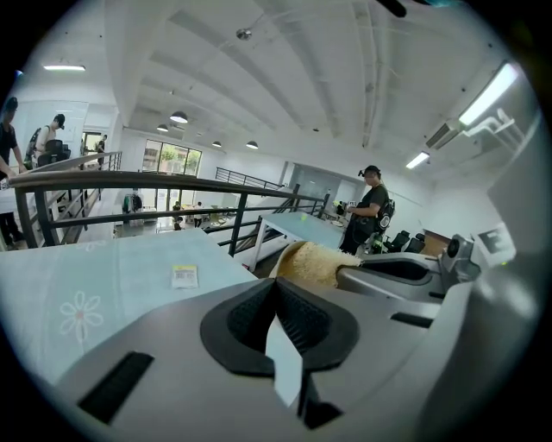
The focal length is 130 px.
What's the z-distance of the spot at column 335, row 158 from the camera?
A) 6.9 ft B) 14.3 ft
B

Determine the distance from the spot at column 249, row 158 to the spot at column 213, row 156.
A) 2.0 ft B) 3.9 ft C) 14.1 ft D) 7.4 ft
D

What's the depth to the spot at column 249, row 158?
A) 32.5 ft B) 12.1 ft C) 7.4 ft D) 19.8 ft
D

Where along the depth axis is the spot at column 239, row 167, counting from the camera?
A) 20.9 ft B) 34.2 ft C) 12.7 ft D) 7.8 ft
A

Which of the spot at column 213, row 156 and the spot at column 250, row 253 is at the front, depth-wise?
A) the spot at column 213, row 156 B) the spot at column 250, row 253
B

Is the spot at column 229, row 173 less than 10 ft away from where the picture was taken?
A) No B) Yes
A

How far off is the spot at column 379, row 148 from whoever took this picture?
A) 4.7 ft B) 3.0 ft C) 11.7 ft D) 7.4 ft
C

